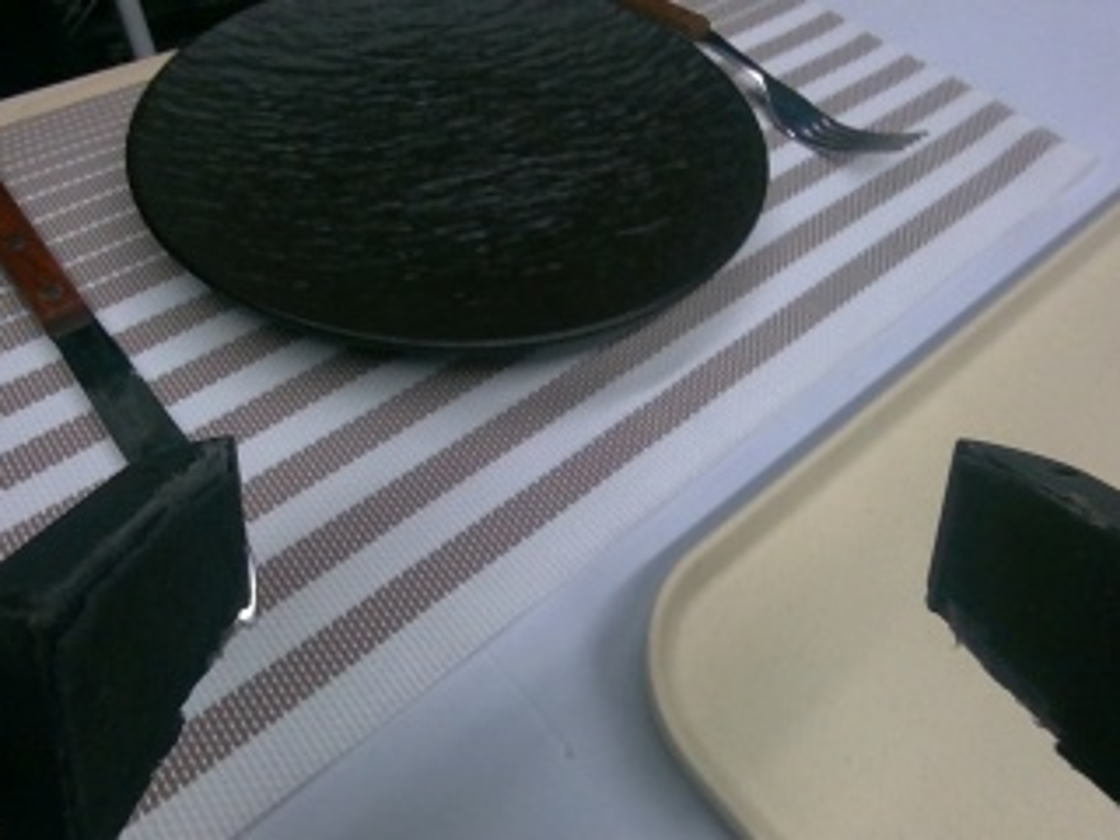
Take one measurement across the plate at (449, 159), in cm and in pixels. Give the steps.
Physical size ≈ 19.8 cm
Edge pixels: (131, 175), (768, 175)
Size in pixels = 768 - 131 = 637 px
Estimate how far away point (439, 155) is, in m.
0.265
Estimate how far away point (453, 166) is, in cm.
26.2
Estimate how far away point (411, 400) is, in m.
0.213
